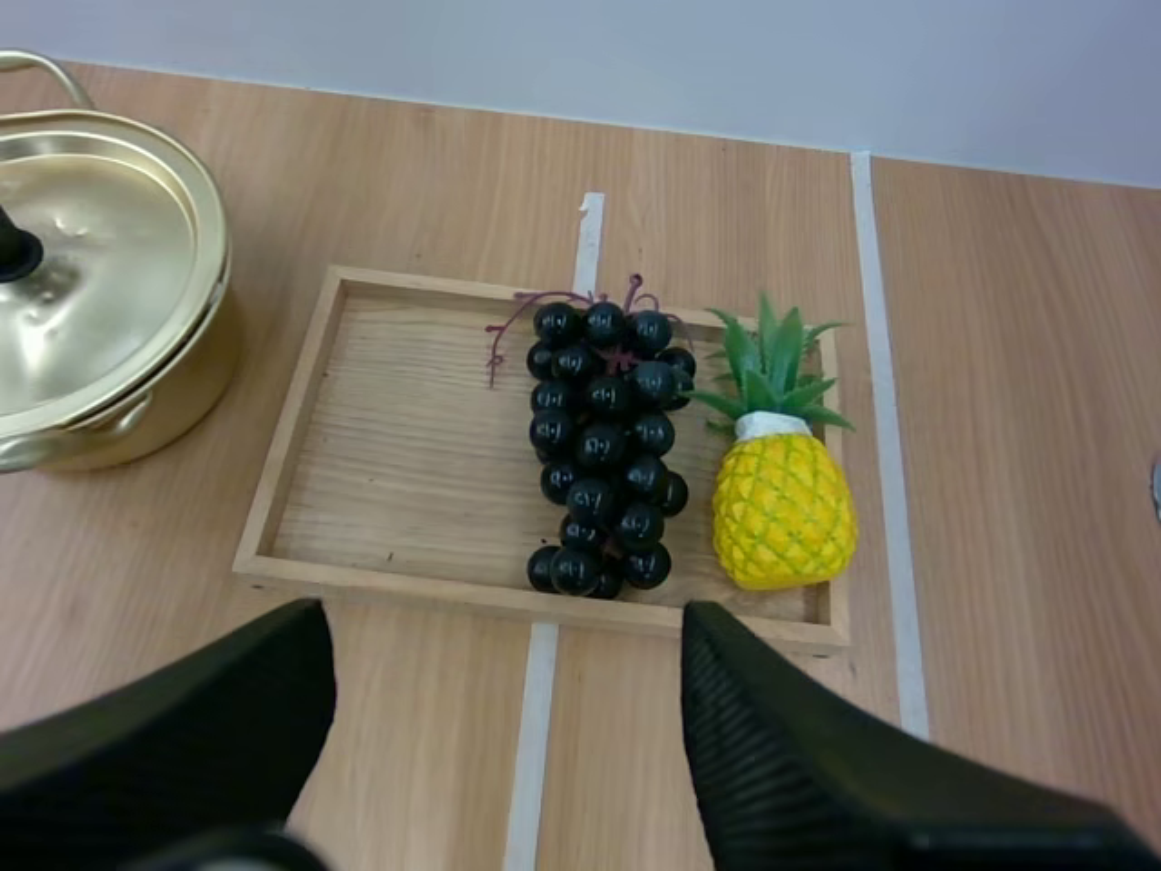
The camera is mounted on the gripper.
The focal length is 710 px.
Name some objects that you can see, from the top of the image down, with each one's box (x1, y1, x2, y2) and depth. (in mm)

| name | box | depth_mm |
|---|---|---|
| gold metal pot | [0, 51, 239, 472] | 280 |
| wooden tray | [234, 267, 849, 655] | 330 |
| black grape bunch | [521, 276, 697, 599] | 329 |
| yellow toy pineapple | [689, 298, 856, 590] | 273 |

